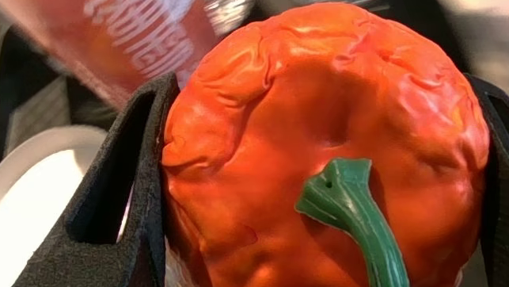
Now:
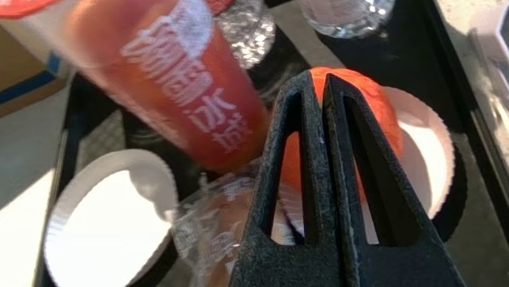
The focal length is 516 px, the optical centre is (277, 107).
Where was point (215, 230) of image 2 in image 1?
hidden
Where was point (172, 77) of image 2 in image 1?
[145, 44]
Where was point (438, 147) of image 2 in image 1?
hidden
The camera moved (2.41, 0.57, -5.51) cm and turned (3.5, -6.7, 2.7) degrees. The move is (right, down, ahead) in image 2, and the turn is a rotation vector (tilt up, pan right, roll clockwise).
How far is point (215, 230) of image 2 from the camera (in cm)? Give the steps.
Match in image 1: hidden, so can't triangulate
Estimated depth ~ 31.4 cm
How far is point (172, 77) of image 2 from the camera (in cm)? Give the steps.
Match in image 1: (145, 44)
Lens distortion: small
With the camera's turn undone = (145, 44) rotated by (-3.5, 6.7, -2.7) degrees = (206, 82)
Disparity in x = 206 - 172 = 34 px
Pixels from centre = 206 - 277 = -71 px
Depth = (focal length * move right - pixels from centre * move ahead) / disparity = (516 * 2.41 - (-71) * (-5.51)) / 34 = (1243.56 - 391.21) / 34 = 852.35 / 34 = 25.1 cm
